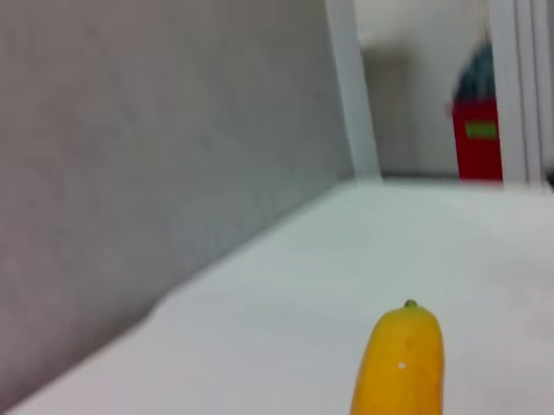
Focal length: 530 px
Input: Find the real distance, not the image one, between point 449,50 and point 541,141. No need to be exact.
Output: ~1290 mm
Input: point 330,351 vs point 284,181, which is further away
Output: point 284,181
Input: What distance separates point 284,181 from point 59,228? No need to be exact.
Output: ~422 mm
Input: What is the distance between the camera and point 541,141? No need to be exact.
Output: ~1075 mm
